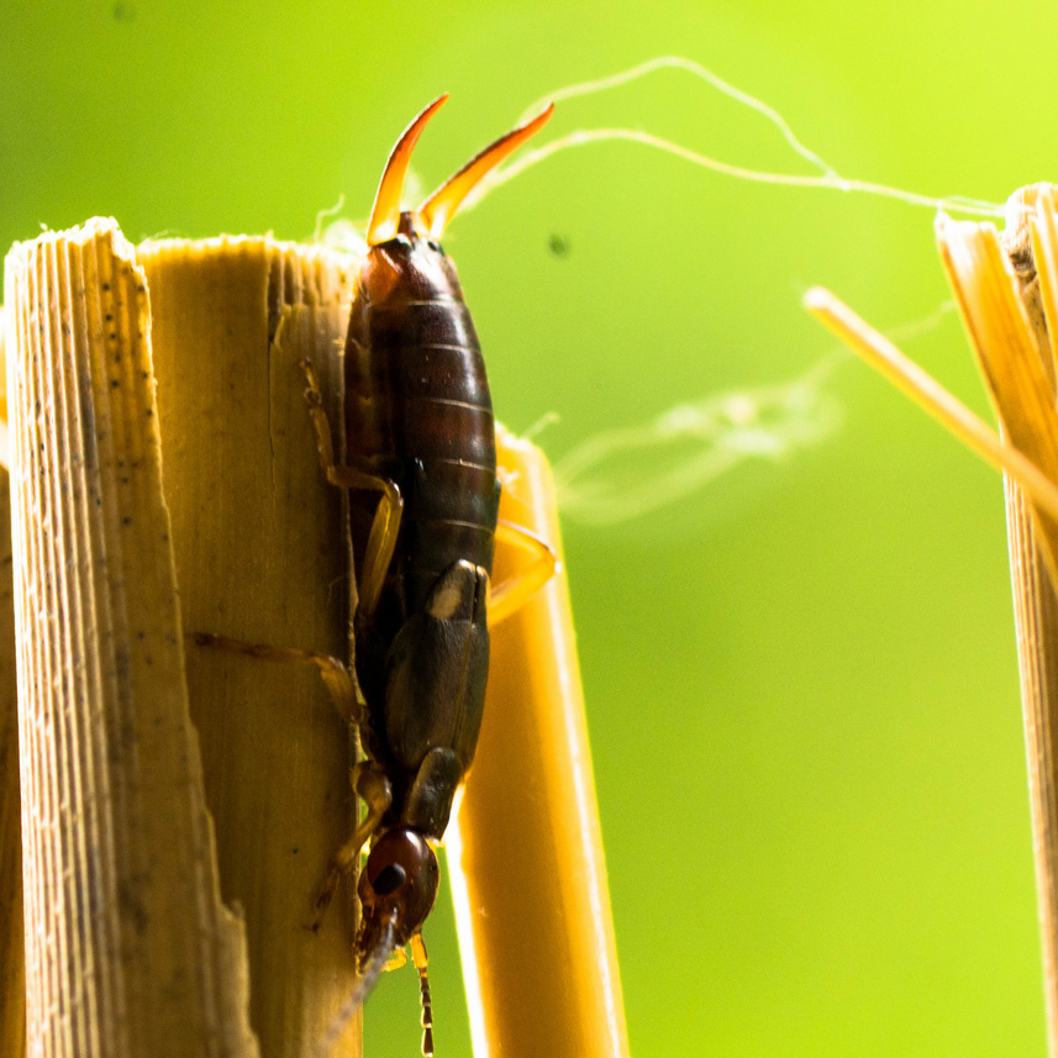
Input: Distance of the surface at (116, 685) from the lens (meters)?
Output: About 0.024 meters from the camera.
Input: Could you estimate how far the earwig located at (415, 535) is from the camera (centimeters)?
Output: Roughly 3.0 centimeters from the viewpoint.
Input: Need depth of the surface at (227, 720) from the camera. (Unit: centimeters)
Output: The depth is 2.5 centimeters.
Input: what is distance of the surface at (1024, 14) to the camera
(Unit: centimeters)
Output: Approximately 4.3 centimeters.
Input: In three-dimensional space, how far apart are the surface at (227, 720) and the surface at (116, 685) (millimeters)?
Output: I get 2 millimeters.
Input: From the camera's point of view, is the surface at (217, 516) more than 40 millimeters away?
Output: no
